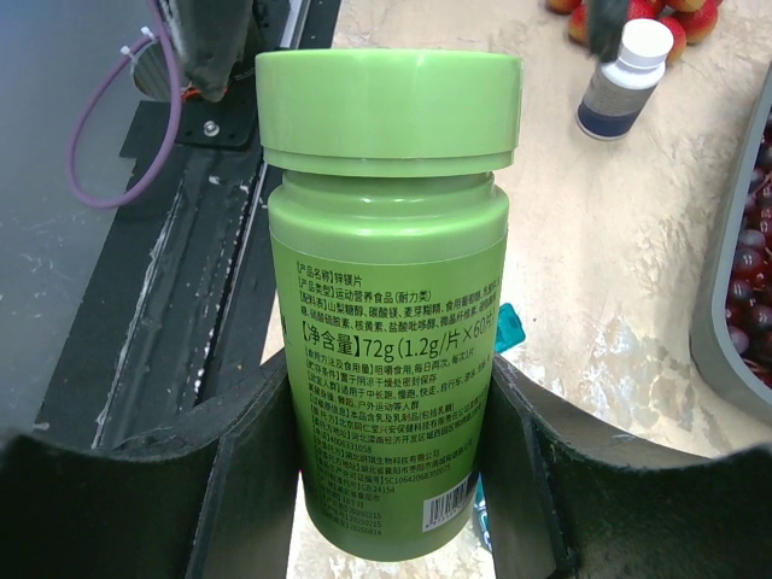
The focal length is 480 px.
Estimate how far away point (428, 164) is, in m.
0.075
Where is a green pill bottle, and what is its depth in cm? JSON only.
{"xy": [387, 141], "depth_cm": 7.2}
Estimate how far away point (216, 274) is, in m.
0.382
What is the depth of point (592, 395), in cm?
33.9
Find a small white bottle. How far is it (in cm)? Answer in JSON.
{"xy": [620, 89], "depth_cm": 36.8}
